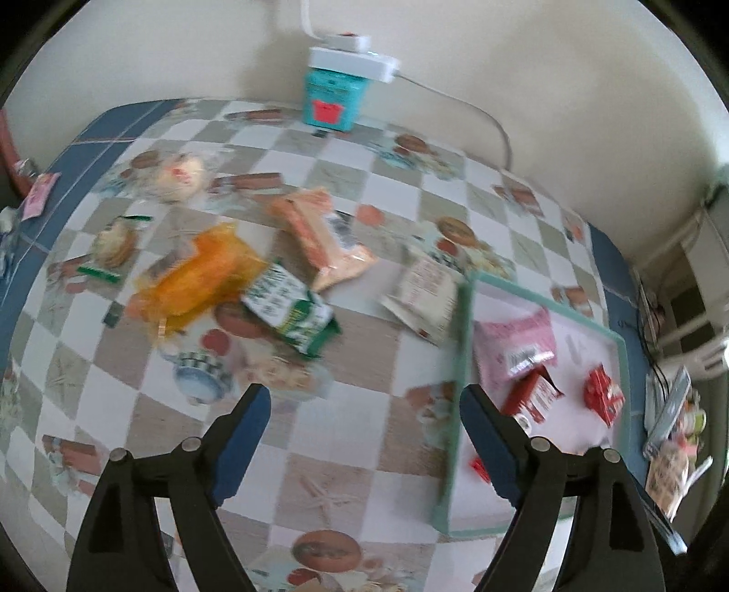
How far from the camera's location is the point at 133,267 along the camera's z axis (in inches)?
7.99

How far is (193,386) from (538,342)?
0.965 feet

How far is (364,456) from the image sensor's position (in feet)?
0.628

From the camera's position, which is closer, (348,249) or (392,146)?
(348,249)

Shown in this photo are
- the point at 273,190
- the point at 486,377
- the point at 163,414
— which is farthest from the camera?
the point at 273,190

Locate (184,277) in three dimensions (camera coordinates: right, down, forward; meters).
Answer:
(-0.132, -0.026, 0.175)

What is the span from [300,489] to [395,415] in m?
0.094

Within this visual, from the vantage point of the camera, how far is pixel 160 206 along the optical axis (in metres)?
0.235

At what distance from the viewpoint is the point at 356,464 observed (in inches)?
7.39

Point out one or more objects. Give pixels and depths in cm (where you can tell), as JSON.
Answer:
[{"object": "green packet", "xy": [292, 314], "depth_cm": 19.8}, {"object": "orange bag", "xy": [201, 273], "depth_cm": 18.0}, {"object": "cracker pack", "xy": [114, 246]}, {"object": "peach packet", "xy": [323, 237], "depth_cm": 22.0}, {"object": "beige packet", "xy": [423, 295], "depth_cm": 23.6}, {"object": "teal-rimmed tray", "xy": [465, 349], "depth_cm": 21.8}]

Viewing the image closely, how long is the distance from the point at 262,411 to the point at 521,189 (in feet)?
1.582

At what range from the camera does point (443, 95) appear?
0.318 meters

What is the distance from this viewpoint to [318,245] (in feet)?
0.715

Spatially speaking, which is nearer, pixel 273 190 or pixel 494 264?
pixel 273 190

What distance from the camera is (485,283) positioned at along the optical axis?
0.843 ft

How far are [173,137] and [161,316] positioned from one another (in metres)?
0.310

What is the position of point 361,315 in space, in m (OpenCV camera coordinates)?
(-0.001, 0.002, 0.236)

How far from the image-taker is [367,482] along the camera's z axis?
183 millimetres
